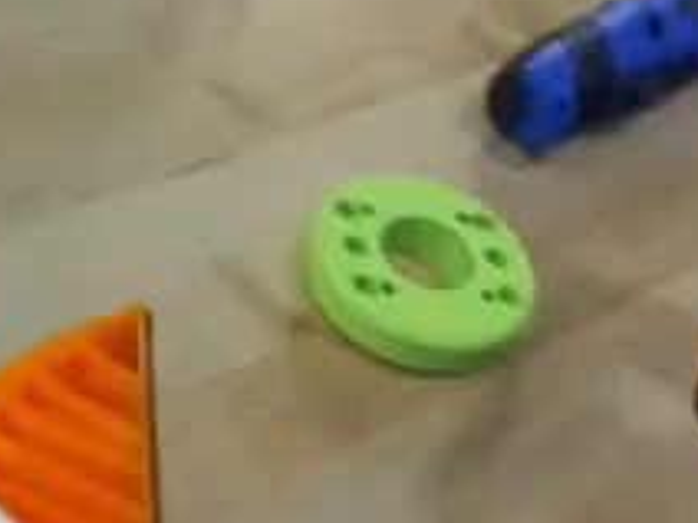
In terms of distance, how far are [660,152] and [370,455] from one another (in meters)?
0.249

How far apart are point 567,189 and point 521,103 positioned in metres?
0.044

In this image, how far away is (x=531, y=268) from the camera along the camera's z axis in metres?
0.515

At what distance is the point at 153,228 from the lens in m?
0.463

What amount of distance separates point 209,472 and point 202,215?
0.119 meters

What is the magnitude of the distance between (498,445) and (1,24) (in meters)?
0.278

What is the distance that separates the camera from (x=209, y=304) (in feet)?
1.467

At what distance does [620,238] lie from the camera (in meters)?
0.545

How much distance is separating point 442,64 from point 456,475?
0.776 feet

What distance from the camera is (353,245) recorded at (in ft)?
1.538

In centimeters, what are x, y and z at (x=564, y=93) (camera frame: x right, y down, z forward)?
(9.2, -7.3, 55.0)

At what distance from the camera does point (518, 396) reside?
46.5 centimetres

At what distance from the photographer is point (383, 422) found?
436 millimetres

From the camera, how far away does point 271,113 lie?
53.2 cm

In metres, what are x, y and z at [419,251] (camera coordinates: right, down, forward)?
(0.027, -0.004, 0.493)

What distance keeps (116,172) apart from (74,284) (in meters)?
0.064

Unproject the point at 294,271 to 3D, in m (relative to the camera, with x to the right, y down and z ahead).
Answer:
(-0.022, 0.004, 0.471)

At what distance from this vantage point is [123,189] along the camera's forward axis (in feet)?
1.552
